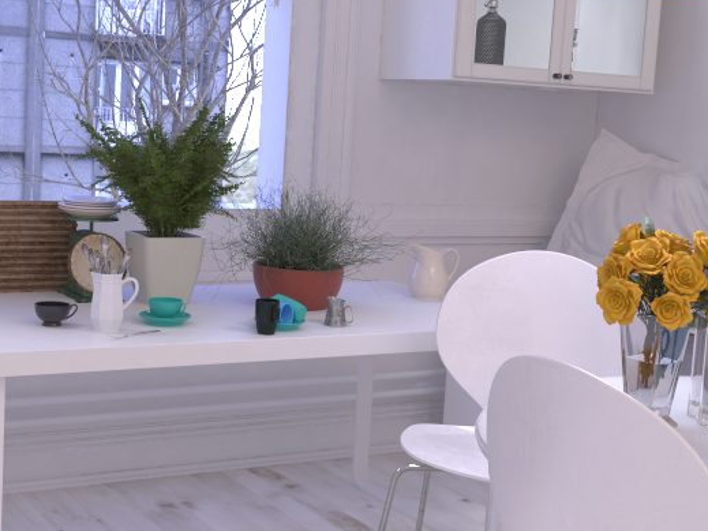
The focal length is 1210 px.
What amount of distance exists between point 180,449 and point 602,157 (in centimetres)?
174

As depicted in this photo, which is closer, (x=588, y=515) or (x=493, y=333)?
(x=588, y=515)

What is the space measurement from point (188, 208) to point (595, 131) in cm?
195

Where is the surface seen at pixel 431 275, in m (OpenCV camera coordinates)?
(0.21, 0.03, 3.35)

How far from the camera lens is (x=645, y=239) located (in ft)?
6.71

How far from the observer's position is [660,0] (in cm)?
398

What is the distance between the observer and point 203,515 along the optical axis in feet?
10.9

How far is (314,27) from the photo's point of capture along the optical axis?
3814 millimetres

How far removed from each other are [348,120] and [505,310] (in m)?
1.31

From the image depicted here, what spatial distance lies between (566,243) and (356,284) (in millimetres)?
947

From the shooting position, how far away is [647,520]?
1.43 meters

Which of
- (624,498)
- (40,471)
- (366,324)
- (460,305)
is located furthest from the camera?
(40,471)

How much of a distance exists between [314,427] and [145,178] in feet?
4.49

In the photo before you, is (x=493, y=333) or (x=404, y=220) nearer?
(x=493, y=333)

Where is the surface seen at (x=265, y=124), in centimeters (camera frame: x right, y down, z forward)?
(-29, -46, 393)

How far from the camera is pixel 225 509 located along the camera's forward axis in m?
3.39

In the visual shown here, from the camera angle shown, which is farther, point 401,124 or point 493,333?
point 401,124

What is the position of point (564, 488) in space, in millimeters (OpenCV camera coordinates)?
(257, 273, 1506)

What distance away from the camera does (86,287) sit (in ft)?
9.85

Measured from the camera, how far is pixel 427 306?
3.27 meters

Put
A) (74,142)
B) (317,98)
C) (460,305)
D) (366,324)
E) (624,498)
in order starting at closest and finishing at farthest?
(624,498) → (460,305) → (366,324) → (317,98) → (74,142)

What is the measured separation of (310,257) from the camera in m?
3.08

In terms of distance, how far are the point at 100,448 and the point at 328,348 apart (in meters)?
1.13
